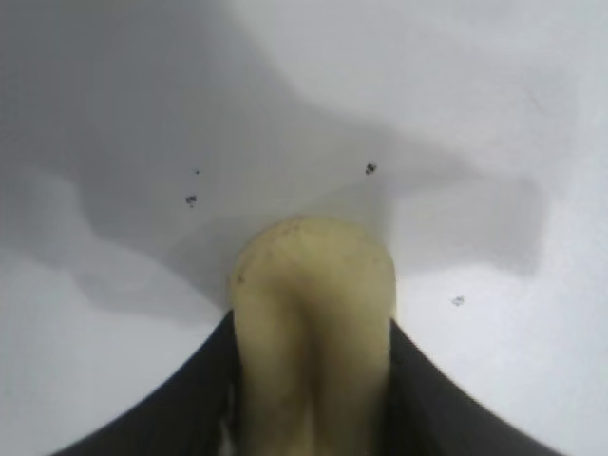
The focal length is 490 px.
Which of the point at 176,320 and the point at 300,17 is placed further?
the point at 176,320

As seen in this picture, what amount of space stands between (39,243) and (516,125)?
137mm

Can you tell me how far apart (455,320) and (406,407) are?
62 millimetres

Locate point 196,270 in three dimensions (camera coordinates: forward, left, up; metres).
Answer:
(0.143, 0.033, -0.015)

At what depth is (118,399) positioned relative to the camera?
6.12 inches

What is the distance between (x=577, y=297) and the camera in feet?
0.457

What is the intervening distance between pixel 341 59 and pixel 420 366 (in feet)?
0.255

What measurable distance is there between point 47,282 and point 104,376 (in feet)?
0.112

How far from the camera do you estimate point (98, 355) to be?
152mm

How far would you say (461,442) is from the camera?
0.067 metres

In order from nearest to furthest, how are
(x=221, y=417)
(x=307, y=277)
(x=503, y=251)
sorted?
1. (x=221, y=417)
2. (x=307, y=277)
3. (x=503, y=251)

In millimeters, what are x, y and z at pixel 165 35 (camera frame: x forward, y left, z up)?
(127, 36, 47)

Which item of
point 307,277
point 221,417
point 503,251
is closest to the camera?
point 221,417

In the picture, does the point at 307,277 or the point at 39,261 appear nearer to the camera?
the point at 307,277

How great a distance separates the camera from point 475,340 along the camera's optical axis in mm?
144

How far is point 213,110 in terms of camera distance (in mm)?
131

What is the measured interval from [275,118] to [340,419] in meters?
0.076

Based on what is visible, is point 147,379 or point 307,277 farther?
point 147,379

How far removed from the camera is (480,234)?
13.6 centimetres

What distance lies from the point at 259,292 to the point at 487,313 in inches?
2.76

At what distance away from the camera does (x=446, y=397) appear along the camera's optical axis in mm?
81

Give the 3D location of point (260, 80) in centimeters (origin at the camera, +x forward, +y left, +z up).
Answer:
(12.8, 1.2, 3.6)

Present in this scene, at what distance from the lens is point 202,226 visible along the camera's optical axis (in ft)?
0.457
